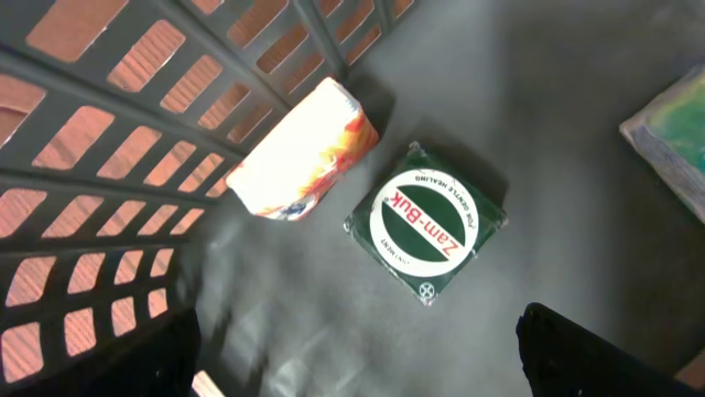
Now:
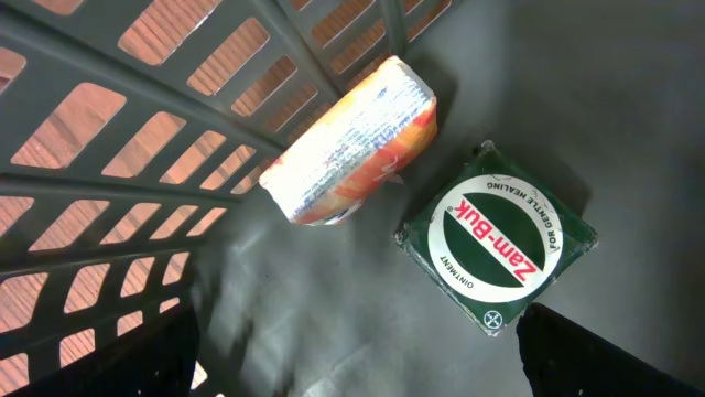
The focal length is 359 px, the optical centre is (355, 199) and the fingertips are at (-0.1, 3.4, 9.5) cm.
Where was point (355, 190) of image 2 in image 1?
[303, 186]
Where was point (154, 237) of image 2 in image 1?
[142, 232]
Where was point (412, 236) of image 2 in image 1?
[357, 224]
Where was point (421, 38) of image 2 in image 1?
[361, 60]
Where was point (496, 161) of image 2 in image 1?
[421, 158]
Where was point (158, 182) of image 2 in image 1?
[142, 183]
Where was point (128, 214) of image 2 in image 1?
[118, 210]
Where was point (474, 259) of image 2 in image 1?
[408, 240]
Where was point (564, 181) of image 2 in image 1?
[486, 174]
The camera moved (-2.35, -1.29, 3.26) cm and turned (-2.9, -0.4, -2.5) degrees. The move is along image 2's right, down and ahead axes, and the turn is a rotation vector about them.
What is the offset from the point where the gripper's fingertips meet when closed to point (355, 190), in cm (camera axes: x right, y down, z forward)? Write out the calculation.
Match in image 1: (303, 186)
Lens distortion: small
Without the rotation = (303, 186) rotated by (2.9, 0.4, 2.5) degrees = (306, 166)
Parallax in x = 306 - 355 = -49 px
Pixels from centre = 306 - 355 = -49 px
Depth = (focal length · move right - pixels from centre · move ahead) / parallax = (359 · (-2.35) - (-49) · 3.26) / (-49) = (-843.65 - (-159.74)) / (-49) = -683.91 / (-49) = 14.0 cm
Right of the camera = (x - centre x) · depth / focal length = (355 - 355) · 14.0 / 359 = 0.0 cm
Down from the camera = (y - centre y) · depth / focal length = (190 - 199) · 14.0 / 359 = -0.4 cm
From the fingertips = (right, down, depth) - fingertips = (0.0, -0.4, 14.0) - (-0.1, 3.4, 9.5) = (0.1, -3.8, 4.5) cm
Between the fingers? no
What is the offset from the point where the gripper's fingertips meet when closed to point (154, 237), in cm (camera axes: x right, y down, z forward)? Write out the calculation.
Match in image 1: (142, 232)
Lens distortion: small
Without the rotation = (142, 232) rotated by (2.9, 0.4, 2.5) degrees = (145, 204)
Parallax in y = 204 - 237 = -33 px
Pixels from centre = 204 - 199 = 5 px
Depth = (focal length · move down - pixels from centre · move ahead) / parallax = (359 · (-1.29) - 5 · 3.26) / (-33) = (-463.11 - 16.3) / (-33) = -479.41 / (-33) = 14.5 cm
Right of the camera = (x - centre x) · depth / focal length = (154 - 355) · 14.5 / 359 = -8.1 cm
Down from the camera = (y - centre y) · depth / focal length = (237 - 199) · 14.5 / 359 = 1.5 cm
From the fingertips = (right, down, depth) - fingertips = (-8.1, 1.5, 14.5) - (-0.1, 3.4, 9.5) = (-8.0, -1.9, 5.0) cm
Between the fingers? no
